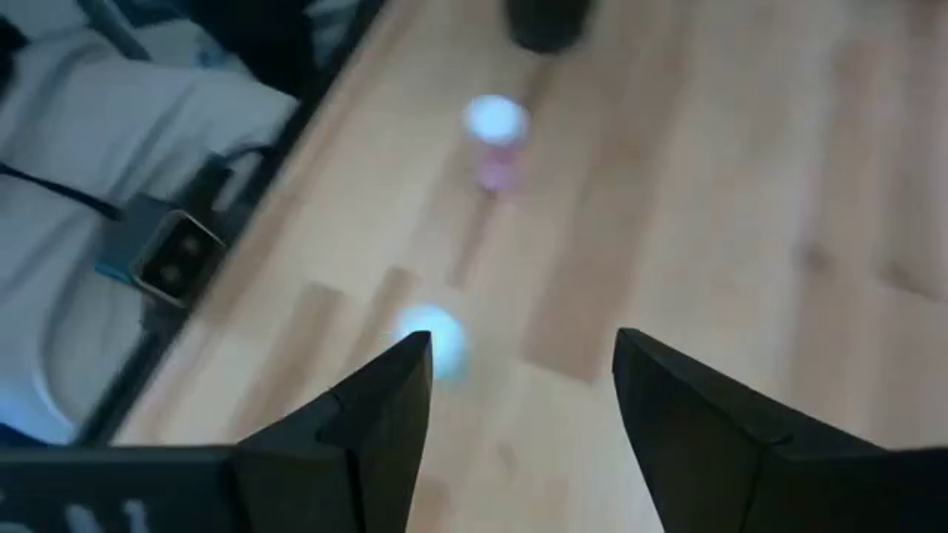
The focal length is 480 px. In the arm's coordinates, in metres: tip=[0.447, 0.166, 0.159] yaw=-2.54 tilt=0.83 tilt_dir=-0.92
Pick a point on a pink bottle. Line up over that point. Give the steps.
Pink bottle: at (495, 117)
Where the gripper would land: (518, 442)
Gap right in the picture: about -0.008 m
Gap up in the picture: about 0.151 m
Picture right, in the arm's axes = (cos(yaw), sin(yaw)) = (cos(-2.54), sin(-2.54)) = (-0.824, -0.566)
Picture up, in the arm's axes = (-sin(yaw), cos(yaw)) = (0.566, -0.824)
Move = gap right * picture right + gap up * picture up = -0.008 * (-0.824, -0.566) + 0.151 * (0.566, -0.824) = (0.092, -0.120) m
Target = tip + move = (0.447, 0.166) + (0.092, -0.120) = (0.539, 0.046) m
Length of the move = sqrt(0.092^2 + (-0.120)^2) = 0.151 m
Already lined up (within 0.02 m)? 0.151 >= 0.02, so no
